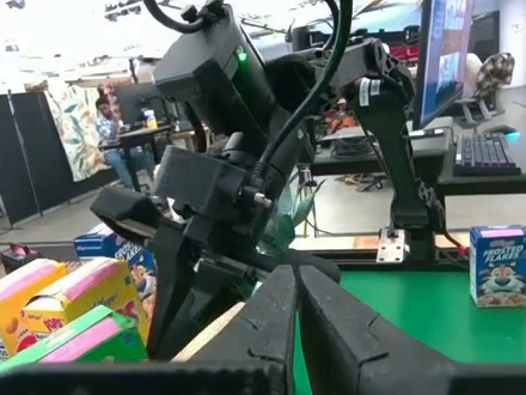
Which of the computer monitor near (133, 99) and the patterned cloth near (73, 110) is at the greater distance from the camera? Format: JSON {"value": "patterned cloth"}
